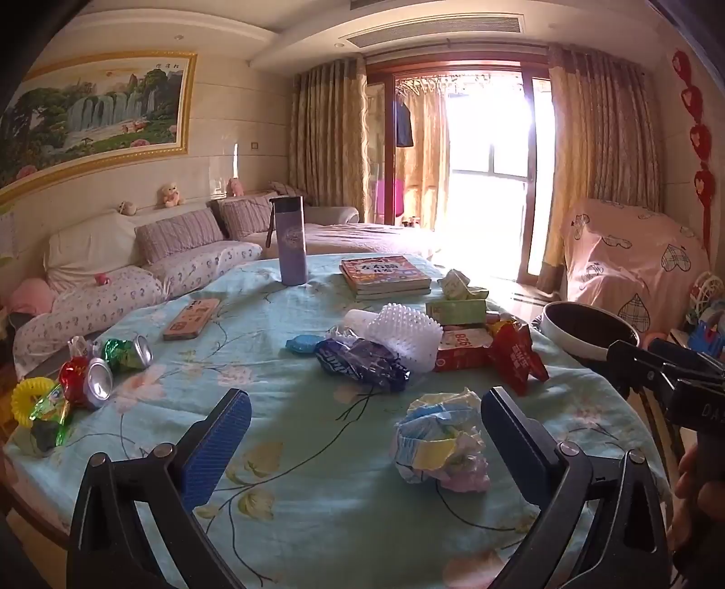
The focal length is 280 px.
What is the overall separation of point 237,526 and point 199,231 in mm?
2209

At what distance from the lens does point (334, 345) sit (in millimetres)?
294

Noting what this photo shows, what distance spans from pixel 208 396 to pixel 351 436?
175mm

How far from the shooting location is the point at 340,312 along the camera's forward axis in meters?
0.478

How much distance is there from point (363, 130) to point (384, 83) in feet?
2.029

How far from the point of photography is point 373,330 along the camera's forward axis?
303mm

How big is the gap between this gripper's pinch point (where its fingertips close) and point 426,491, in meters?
0.125

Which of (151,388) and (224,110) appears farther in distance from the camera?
(224,110)

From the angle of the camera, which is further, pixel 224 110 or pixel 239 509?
pixel 224 110

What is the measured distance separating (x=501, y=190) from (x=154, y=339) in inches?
149.53

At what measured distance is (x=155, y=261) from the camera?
149.0cm

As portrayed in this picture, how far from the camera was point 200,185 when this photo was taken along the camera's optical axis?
2.010m

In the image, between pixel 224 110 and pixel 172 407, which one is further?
pixel 224 110

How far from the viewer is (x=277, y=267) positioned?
0.724m

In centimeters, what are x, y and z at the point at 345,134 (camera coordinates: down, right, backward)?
(-171.4, -20.6, -232.9)

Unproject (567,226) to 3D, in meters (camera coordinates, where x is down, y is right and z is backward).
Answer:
(-0.609, 1.455, -1.580)

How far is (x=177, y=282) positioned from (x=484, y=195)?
353.1 centimetres

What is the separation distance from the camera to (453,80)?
208.2 centimetres

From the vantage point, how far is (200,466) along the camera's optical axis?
0.061m

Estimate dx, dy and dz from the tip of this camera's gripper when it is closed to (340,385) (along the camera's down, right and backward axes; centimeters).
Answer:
(4.9, -3.0, -17.0)

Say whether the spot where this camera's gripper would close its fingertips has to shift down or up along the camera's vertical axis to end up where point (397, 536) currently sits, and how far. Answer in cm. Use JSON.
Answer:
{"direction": "down", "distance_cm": 12.1}

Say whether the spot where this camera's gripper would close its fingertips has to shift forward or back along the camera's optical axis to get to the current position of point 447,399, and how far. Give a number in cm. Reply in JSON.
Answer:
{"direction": "forward", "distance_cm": 7.6}

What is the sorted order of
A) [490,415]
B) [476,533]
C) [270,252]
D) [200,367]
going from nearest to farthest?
[490,415] < [476,533] < [200,367] < [270,252]

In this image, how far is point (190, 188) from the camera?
1.936 meters

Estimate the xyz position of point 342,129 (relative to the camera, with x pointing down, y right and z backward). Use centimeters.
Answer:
(-177.6, -23.8, -232.2)

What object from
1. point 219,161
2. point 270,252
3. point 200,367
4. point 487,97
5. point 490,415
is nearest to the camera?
point 490,415

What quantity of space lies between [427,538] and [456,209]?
388.3cm
